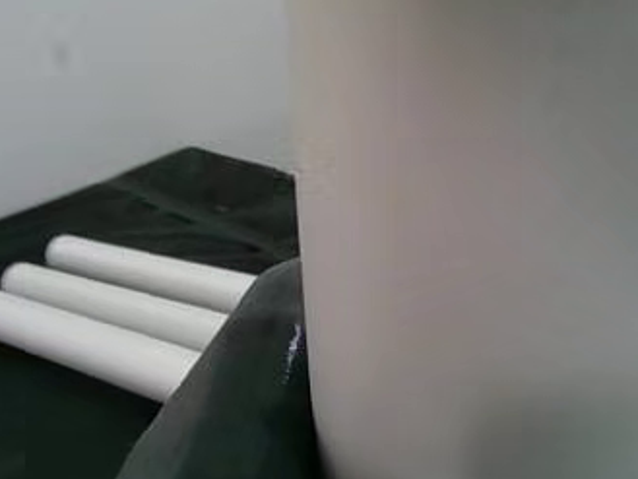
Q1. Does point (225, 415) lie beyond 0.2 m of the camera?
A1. No

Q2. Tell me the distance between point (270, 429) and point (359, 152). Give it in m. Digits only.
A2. 0.024

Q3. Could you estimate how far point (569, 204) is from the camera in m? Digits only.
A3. 0.049

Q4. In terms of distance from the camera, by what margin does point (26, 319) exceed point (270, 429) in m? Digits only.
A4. 0.440

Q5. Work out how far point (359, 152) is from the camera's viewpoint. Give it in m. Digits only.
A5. 0.052

